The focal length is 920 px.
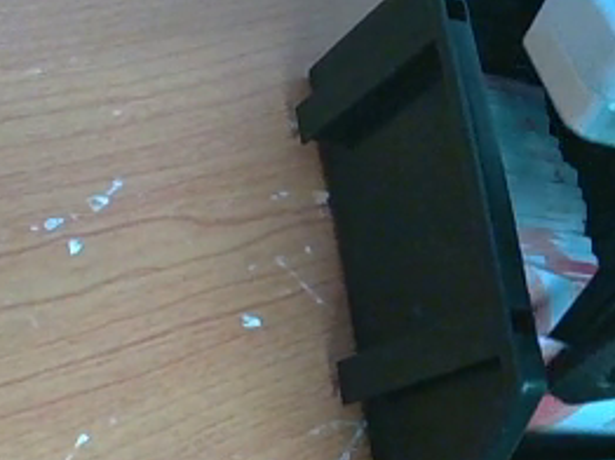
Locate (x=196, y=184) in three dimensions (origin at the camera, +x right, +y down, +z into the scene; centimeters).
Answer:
(-3.6, -1.4, 29.1)

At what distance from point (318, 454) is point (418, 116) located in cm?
10.5

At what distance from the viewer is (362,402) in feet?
0.962

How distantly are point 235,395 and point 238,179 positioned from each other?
0.235 ft

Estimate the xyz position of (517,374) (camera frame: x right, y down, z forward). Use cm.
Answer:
(5.0, 3.5, 22.7)

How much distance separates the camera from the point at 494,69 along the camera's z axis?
0.350 m

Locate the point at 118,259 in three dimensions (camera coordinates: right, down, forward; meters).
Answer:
(-0.056, 0.009, 0.267)

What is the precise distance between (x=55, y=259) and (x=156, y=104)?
65 millimetres

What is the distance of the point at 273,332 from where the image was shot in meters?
0.287

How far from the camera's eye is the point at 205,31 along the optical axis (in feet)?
1.035

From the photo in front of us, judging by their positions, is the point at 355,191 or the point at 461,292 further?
the point at 355,191

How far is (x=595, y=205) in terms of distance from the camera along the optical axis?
0.348m

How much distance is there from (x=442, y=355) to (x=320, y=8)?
6.15 inches

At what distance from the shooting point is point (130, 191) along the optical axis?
27.7 cm

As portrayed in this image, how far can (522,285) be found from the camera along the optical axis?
237 mm

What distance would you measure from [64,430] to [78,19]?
130 mm

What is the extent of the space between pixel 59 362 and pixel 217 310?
0.054 meters

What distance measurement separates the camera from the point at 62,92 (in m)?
0.277

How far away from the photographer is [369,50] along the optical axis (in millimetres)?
289
